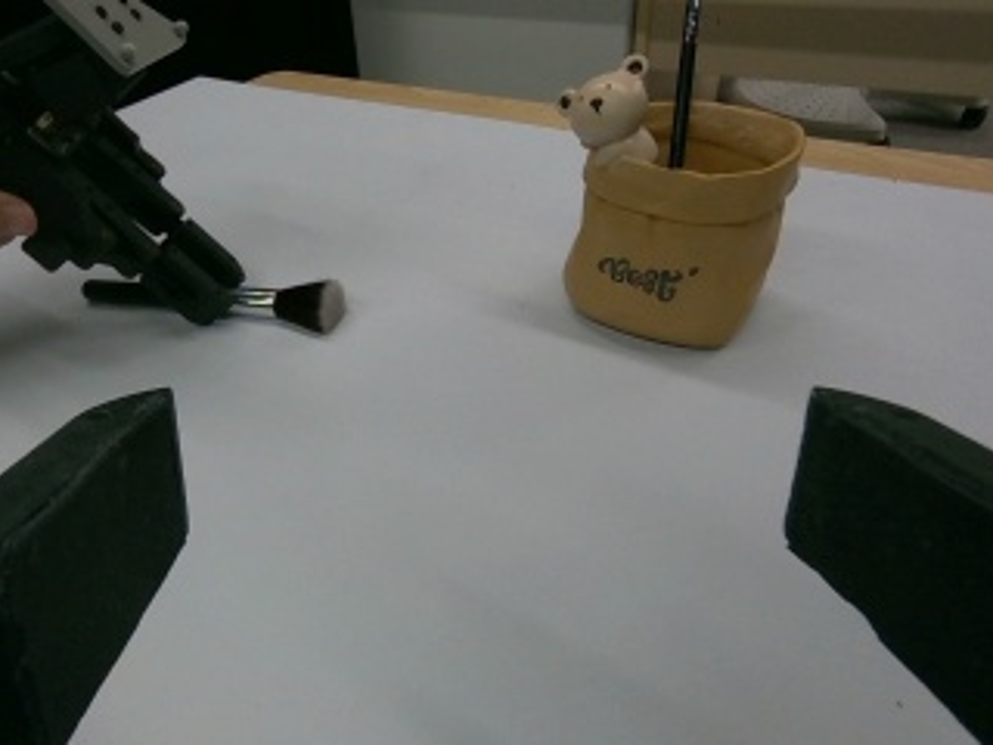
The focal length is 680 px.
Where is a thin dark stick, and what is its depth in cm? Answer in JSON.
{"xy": [678, 131], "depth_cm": 27.2}
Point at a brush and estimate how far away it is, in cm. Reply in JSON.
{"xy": [308, 302], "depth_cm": 30.6}
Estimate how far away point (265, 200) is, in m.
0.43
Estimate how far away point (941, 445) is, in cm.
7.9
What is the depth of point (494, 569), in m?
0.21
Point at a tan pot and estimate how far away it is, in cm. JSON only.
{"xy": [674, 249], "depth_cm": 24.9}
